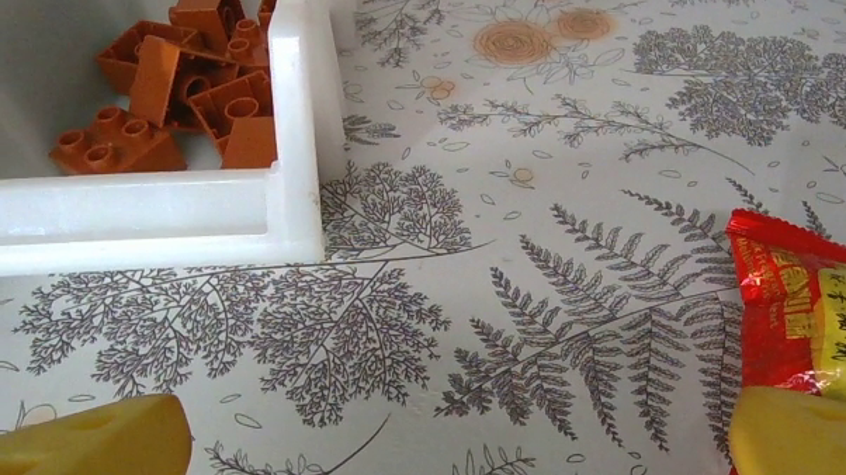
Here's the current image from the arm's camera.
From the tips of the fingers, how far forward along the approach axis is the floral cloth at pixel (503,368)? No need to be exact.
6 centimetres

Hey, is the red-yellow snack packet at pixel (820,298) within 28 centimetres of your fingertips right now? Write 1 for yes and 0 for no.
1

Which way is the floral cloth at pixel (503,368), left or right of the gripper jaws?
Right

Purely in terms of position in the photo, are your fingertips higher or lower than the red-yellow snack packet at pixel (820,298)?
Lower

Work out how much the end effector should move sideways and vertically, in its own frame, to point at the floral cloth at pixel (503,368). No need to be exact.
Right: 1 centimetre / down: 4 centimetres

